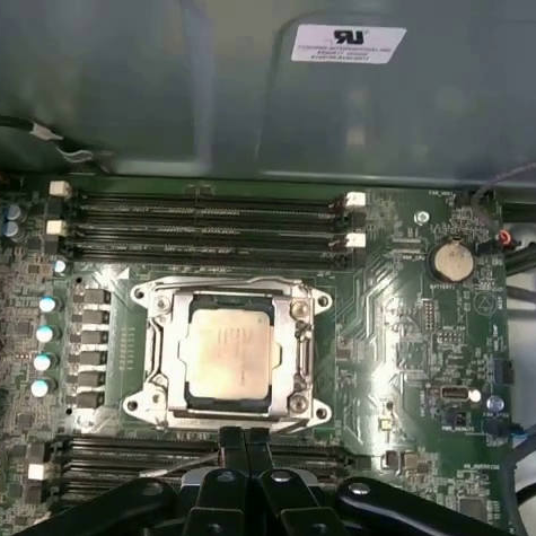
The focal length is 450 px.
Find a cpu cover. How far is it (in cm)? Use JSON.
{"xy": [167, 352], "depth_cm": 22.1}
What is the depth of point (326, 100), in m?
0.162
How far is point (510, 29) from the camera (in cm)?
11.9
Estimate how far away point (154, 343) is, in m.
0.224
